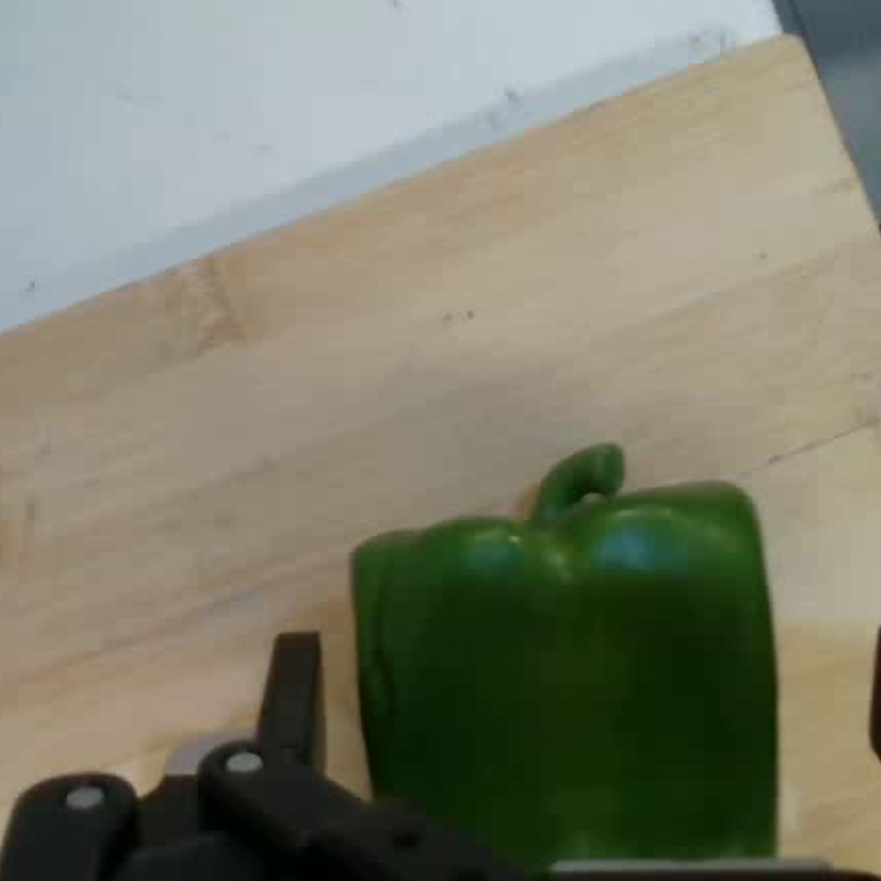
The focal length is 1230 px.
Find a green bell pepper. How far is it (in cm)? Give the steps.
Position in the image: (572, 669)
Edge pixels: (360, 668), (774, 645)
Apparent size = sqrt((774 - 360)^2 + (668 - 645)^2) = 415 px
True size ≈ 6.3 cm
Distance from the camera = focal length * true size / apparent size = 1230 * 6.3 / 415 = 18.7 cm
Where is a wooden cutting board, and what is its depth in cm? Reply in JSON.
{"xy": [19, 561], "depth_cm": 24.7}
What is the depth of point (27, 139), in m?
0.260
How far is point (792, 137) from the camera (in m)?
0.234
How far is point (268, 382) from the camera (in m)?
0.244
